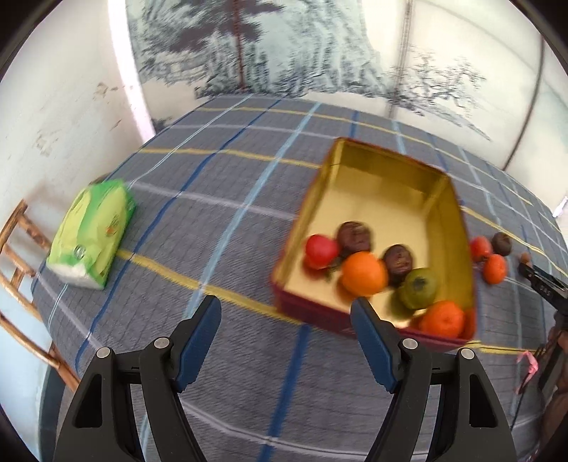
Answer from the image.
Prompt: In this image, which is closer: the spot at (318, 137) or the spot at (133, 145)?
Response: spot at (318, 137)

Prompt: At what distance from the camera does the spot at (248, 129) appear? (Unit: centimeters) Just the number.
Response: 38.5

Prompt: Camera-to-spot at (346, 124) range? (Unit: centimeters) Just the number.
Response: 41.3

